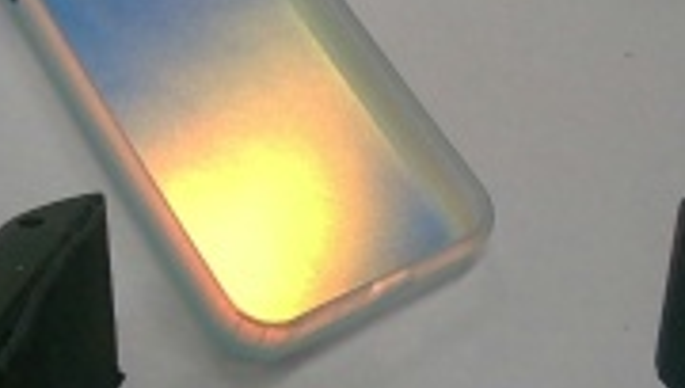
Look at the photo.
Which lies at a shorter distance from the camera: the surface at x=671, y=1 or the surface at x=268, y=195?
Answer: The surface at x=268, y=195.
What's the range from the camera to the surface at x=587, y=24? A rough figure will do.
Answer: 260 millimetres.
Where along the depth axis is the surface at x=81, y=218, counting from the camera? A rough figure will do.
Answer: 93 millimetres.
What's the camera's distance to the surface at x=253, y=207? A rough figure will do.
Answer: 177 millimetres.
Guess how far the surface at x=294, y=226 is from the lens. A rough figure will do.
Answer: 178 millimetres.
How far off is the surface at x=146, y=9 from whoever took this picture? A rough figure will do.
Answer: 194 millimetres.
